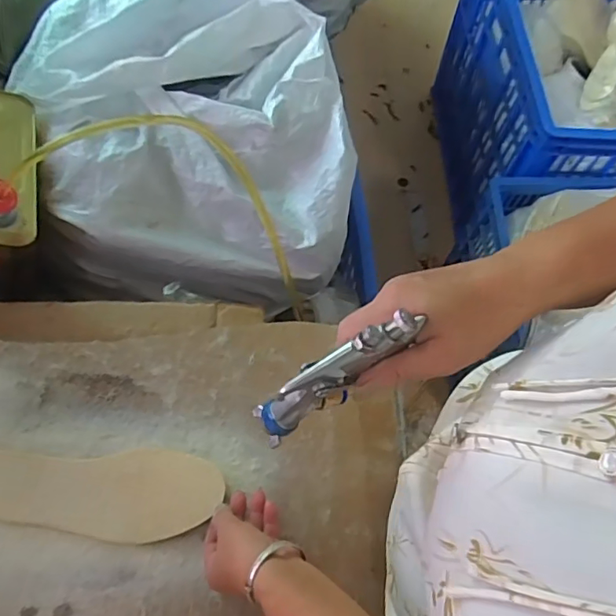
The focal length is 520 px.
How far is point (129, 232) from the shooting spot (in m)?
0.660

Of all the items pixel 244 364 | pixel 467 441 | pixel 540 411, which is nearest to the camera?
pixel 540 411

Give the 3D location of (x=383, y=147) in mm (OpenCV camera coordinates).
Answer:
(228, -488, 1709)

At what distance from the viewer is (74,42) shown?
73.6 centimetres

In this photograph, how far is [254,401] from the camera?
57.4 centimetres

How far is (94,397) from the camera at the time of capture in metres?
0.550

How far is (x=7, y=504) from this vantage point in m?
0.482

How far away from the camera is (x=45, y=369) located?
0.561 m

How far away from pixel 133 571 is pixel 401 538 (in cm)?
26.4

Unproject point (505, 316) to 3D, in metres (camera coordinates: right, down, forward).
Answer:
(0.118, 0.008, 0.323)

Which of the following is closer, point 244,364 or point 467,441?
point 467,441

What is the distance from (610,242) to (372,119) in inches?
59.86

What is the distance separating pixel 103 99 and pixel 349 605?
26.96 inches

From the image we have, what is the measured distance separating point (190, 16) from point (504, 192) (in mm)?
773

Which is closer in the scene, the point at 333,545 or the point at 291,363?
the point at 333,545

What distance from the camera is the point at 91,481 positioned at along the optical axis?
1.654 feet

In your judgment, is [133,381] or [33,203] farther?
[33,203]

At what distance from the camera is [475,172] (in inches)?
58.23

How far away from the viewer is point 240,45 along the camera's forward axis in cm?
75.1

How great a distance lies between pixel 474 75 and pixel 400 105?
417 millimetres

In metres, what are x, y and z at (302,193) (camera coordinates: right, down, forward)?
(-0.010, -0.146, 0.710)

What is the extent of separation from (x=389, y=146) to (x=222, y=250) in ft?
3.777

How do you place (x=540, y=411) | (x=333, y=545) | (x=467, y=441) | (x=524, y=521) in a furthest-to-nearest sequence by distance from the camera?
(x=333, y=545), (x=467, y=441), (x=540, y=411), (x=524, y=521)
